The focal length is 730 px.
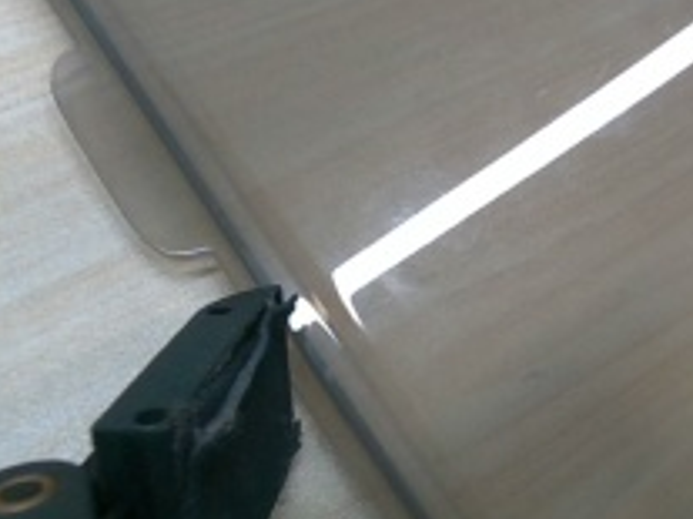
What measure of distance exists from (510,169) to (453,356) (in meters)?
0.040

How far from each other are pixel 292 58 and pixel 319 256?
41mm

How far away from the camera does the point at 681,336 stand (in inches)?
4.46

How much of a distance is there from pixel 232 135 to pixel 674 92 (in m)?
0.093

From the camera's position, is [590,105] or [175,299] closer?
[175,299]

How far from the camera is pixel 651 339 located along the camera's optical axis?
112 millimetres

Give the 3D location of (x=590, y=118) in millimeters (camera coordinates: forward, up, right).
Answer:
(137, 28, 48)

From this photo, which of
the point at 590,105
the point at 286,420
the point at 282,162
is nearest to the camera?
the point at 286,420

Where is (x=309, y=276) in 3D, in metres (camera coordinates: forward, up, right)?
(0.107, -0.002, -0.005)

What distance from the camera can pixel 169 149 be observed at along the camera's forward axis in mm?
115

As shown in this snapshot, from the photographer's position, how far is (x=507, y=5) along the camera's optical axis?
15.2 cm

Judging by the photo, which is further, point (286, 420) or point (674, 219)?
point (674, 219)

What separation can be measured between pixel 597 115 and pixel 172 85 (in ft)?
0.256

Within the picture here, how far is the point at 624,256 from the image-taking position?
0.394 ft

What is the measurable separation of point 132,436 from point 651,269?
9.0 centimetres

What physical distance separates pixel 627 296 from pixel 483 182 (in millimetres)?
31

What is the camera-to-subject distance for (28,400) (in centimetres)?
10.7

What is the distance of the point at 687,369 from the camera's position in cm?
11.0

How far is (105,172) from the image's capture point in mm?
110

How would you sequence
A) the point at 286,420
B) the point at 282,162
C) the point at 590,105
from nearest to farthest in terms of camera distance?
the point at 286,420, the point at 282,162, the point at 590,105

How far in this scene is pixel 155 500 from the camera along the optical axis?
0.067 metres

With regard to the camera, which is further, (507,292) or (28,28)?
(28,28)

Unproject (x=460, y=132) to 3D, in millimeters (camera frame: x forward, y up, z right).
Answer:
(129, 23, 20)
